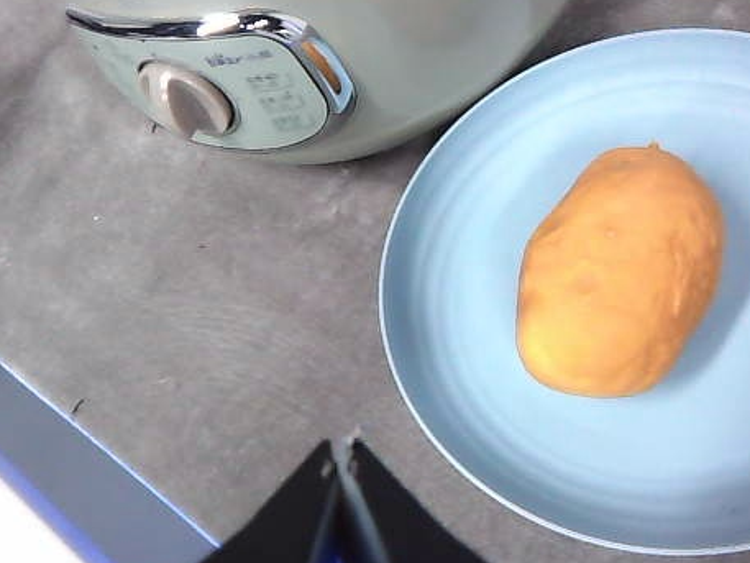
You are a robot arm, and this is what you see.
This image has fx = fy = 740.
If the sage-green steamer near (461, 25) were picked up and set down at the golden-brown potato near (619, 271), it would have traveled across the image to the right.
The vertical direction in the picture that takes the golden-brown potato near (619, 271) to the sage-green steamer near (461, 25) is up.
